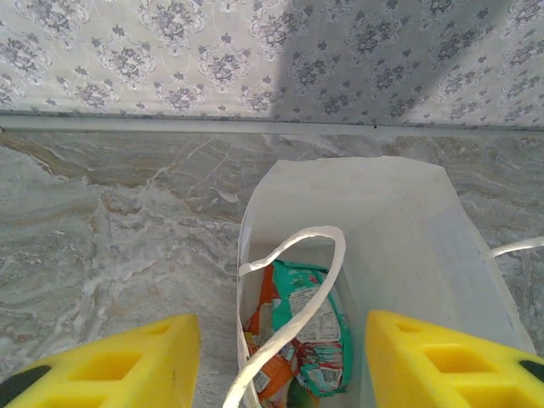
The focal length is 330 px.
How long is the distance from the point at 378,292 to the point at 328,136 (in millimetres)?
283

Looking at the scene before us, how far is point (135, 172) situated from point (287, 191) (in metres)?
0.295

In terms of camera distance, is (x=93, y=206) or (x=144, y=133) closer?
(x=93, y=206)

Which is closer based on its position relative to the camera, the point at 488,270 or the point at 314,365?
the point at 488,270

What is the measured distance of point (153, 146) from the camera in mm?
474

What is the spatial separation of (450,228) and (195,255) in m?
0.307

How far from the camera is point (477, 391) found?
0.186 feet

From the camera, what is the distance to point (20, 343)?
363 mm

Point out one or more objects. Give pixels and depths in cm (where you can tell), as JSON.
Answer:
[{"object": "teal packet", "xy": [311, 331], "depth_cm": 34.0}, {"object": "open paper bag", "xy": [407, 246], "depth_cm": 27.6}, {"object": "orange packet", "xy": [272, 362]}, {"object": "white cord handle", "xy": [316, 305]}]

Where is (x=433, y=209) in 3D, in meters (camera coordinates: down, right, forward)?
(0.004, 0.112, 0.237)

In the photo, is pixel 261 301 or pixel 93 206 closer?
pixel 261 301

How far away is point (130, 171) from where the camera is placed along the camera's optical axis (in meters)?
0.455

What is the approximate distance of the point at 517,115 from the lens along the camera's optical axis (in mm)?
595

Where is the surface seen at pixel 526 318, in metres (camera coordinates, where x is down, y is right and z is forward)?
(0.169, 0.371, 0.488)

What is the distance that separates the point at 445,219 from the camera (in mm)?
228

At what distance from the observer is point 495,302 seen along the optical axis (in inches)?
7.94

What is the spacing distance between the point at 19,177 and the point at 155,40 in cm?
25.0

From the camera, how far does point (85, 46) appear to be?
37.3 centimetres
